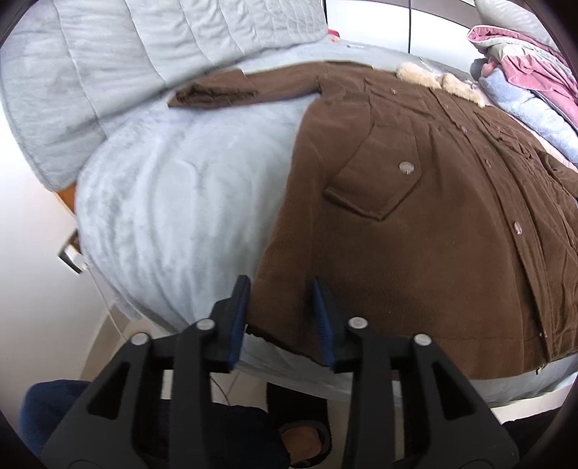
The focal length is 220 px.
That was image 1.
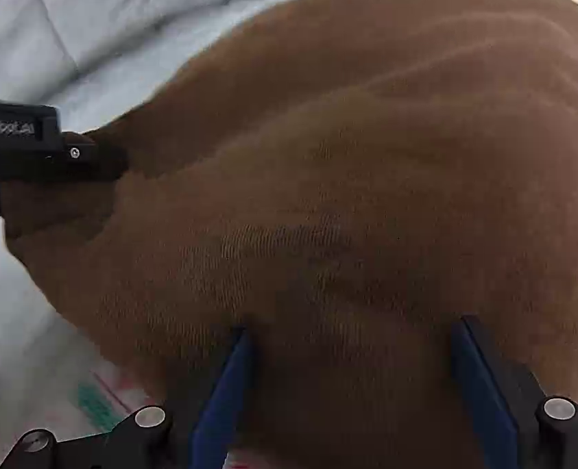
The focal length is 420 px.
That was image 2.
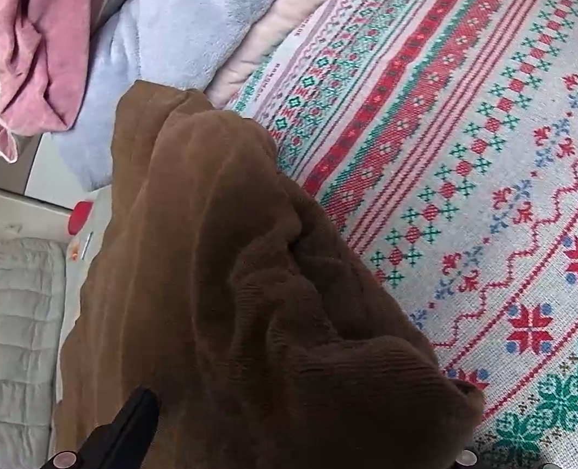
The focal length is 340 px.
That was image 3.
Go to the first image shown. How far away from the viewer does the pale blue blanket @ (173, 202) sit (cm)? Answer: around 20.5 centimeters
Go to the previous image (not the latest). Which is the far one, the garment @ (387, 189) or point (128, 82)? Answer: point (128, 82)
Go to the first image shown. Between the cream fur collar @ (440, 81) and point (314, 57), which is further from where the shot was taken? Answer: point (314, 57)
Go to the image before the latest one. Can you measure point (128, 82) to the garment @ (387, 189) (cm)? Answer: around 44.2 centimeters
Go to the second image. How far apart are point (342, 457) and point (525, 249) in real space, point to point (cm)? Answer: around 7.7 centimeters
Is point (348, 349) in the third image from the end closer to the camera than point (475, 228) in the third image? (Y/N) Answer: Y
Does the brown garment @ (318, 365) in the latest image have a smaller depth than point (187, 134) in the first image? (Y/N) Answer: Y
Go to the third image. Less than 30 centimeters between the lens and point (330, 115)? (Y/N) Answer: Y
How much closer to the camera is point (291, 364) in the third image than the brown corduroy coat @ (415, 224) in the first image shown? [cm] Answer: 5.9 centimeters
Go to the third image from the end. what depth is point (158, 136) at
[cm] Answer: around 27.2 centimeters
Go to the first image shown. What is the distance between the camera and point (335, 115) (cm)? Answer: around 23.6 centimeters
